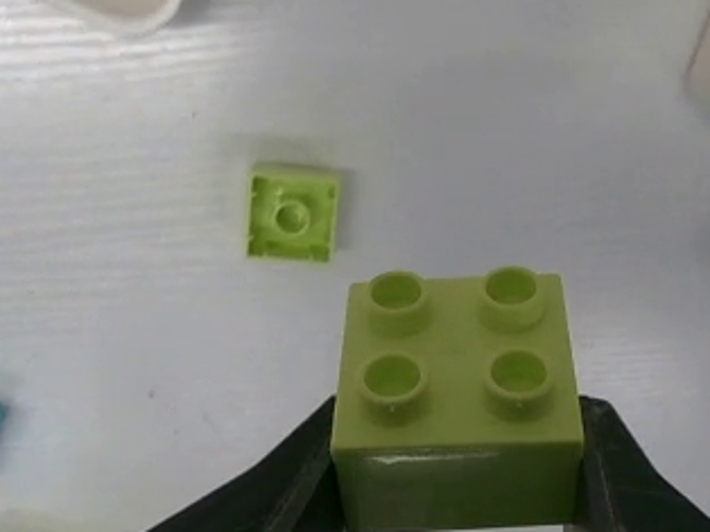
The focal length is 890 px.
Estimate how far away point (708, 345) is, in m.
0.395
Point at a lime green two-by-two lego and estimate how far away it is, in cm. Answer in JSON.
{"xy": [451, 385], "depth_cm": 12.7}
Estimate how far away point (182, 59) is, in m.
0.311
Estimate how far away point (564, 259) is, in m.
0.367
